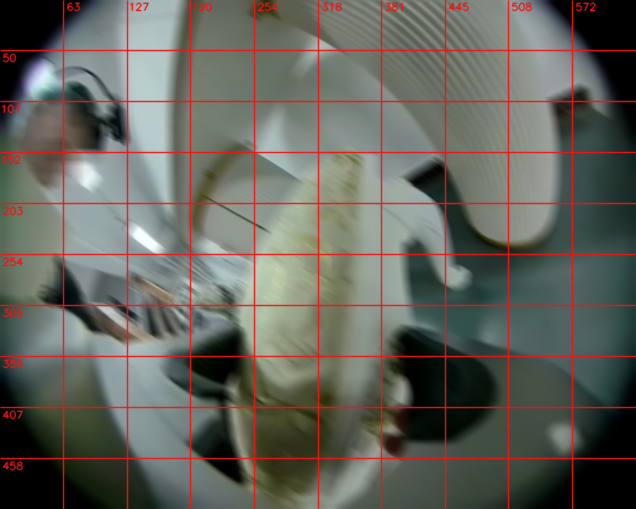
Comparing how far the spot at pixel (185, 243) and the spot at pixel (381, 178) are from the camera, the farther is the spot at pixel (381, 178).
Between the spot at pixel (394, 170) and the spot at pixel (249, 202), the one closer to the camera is the spot at pixel (249, 202).
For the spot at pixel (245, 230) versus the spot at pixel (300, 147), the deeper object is the spot at pixel (300, 147).
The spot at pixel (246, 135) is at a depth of 43.1 centimetres.
